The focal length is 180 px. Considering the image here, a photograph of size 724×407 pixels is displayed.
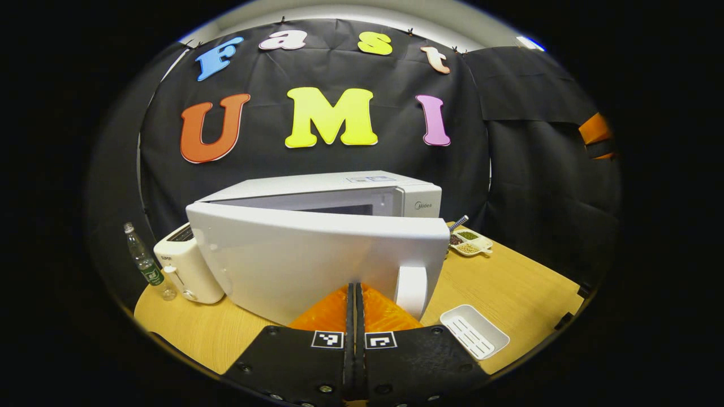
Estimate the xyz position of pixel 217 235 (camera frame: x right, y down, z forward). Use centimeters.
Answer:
(-15.6, 3.7, 15.0)

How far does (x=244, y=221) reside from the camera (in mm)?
136

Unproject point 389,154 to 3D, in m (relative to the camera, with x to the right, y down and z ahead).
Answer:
(0.120, -0.231, 0.685)

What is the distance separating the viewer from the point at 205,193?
45.4 cm

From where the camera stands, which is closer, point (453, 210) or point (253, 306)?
point (253, 306)

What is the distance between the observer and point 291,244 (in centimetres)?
13.6

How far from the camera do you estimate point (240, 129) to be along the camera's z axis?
0.471 metres

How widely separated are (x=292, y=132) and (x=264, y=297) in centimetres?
57.3

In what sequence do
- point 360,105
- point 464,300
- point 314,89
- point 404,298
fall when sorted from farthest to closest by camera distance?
point 360,105
point 314,89
point 464,300
point 404,298

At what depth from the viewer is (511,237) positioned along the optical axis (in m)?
0.731

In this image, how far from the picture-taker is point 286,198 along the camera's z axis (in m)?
0.218

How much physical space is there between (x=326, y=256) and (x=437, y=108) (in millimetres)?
864

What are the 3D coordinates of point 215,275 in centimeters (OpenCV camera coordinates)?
(-22.0, 12.2, 18.9)

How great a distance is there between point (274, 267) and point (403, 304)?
121 mm

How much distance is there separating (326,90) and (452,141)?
23.81 inches

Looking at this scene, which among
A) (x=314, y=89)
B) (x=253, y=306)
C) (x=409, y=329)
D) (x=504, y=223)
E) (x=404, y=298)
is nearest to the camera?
(x=409, y=329)

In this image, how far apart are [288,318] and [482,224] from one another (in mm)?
1018

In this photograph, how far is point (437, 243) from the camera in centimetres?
11.8

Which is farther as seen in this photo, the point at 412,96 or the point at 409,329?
the point at 412,96

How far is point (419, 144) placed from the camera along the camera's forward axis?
0.707 meters

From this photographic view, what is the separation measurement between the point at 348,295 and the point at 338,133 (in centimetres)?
62.4

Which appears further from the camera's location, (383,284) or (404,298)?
(383,284)

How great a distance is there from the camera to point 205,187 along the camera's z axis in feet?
1.488
